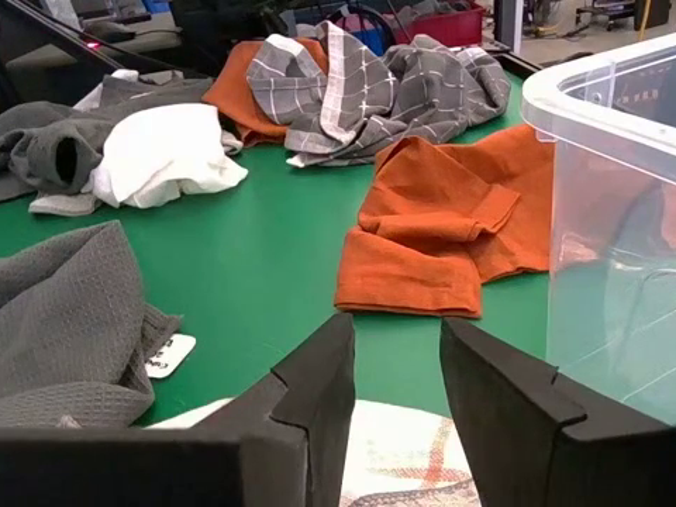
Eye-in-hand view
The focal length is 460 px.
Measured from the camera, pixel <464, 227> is 12.9 inches away.
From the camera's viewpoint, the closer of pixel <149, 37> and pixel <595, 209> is pixel <595, 209>.
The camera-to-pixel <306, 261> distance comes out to 14.0 inches.
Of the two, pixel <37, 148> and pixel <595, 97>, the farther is pixel <37, 148>.
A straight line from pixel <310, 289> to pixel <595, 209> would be 7.8 inches long.
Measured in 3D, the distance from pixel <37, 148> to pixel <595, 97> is 18.9 inches.
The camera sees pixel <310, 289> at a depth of 12.9 inches.
